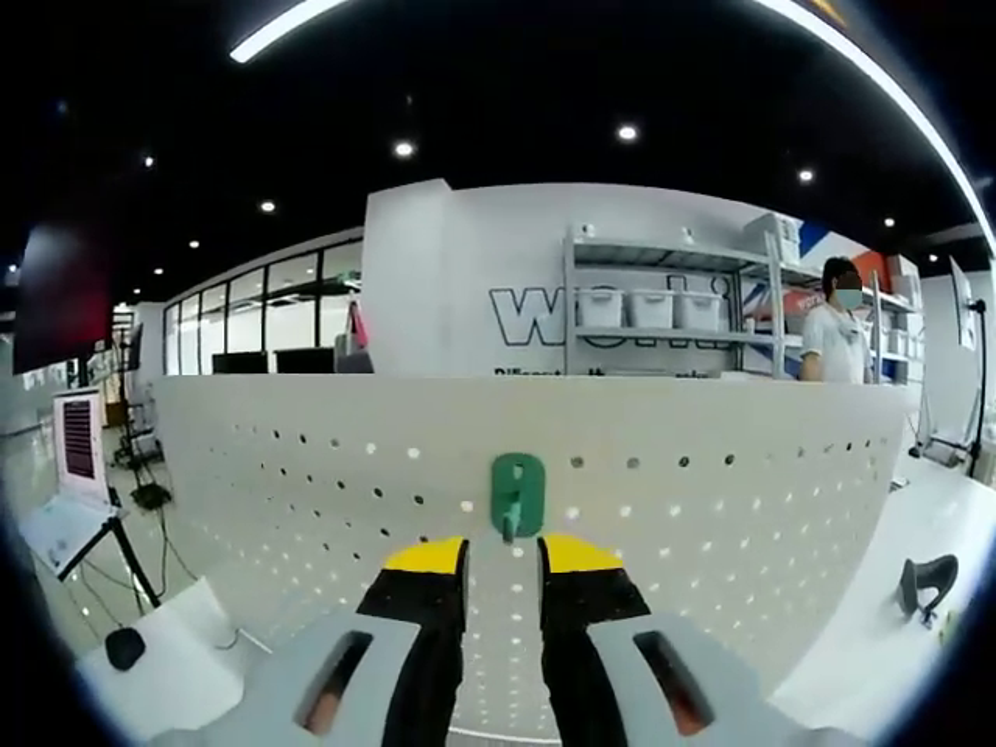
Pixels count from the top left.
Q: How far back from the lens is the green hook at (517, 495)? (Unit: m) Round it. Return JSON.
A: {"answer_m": 0.15}
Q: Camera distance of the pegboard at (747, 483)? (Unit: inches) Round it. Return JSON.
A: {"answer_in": 5}
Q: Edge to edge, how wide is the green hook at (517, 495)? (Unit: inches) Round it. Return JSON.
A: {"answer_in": 1}
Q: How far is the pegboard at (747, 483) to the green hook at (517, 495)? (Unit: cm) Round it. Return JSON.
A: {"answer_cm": 12}
